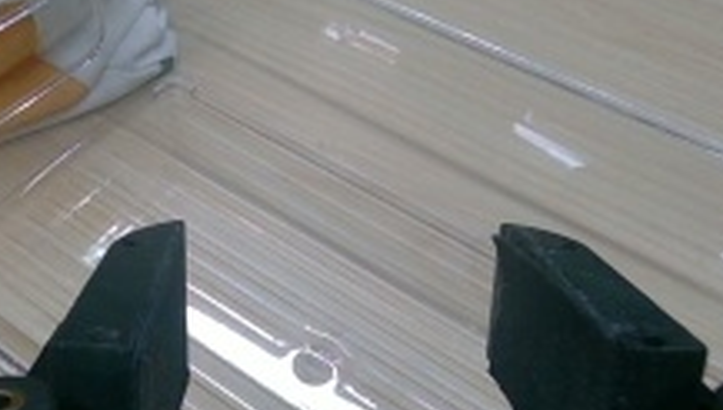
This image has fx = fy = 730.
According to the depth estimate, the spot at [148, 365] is 7.3 centimetres from the camera.
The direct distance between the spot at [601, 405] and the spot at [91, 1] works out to 24.2 centimetres.
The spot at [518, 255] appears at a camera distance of 9.7 centimetres.
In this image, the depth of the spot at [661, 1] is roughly 39.2 centimetres.
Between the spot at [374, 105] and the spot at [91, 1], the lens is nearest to the spot at [91, 1].
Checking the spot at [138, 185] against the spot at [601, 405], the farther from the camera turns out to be the spot at [138, 185].
